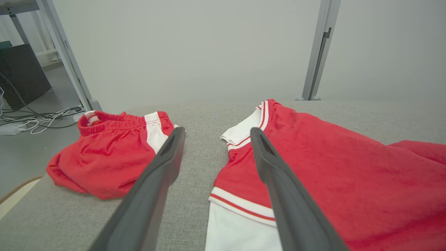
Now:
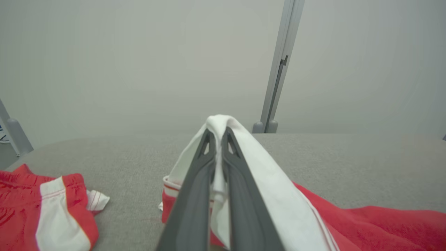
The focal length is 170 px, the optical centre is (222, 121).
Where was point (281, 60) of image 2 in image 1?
[324, 33]
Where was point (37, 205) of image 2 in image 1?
[144, 127]
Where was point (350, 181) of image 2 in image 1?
[389, 130]
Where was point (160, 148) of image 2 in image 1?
[215, 107]
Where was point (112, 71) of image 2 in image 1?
[169, 56]
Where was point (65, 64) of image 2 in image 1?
[134, 52]
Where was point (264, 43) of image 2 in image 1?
[306, 17]
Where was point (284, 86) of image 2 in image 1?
[327, 60]
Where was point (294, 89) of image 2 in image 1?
[338, 62]
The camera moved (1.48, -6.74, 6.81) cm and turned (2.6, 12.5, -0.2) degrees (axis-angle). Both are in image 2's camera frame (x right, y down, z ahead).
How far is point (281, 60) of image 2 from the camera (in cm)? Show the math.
In image 1: (324, 33)
Lens distortion: small
Without the rotation = (324, 33) rotated by (-2.6, -12.5, 0.2) degrees = (278, 51)
Disparity in y = 51 - 60 = -9 px, too small to triangulate
Estimated depth ≈ 60.5 cm
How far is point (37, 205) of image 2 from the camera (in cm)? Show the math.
In image 1: (144, 127)
Lens distortion: too large to triangulate
Estimated depth ≈ 16.5 cm
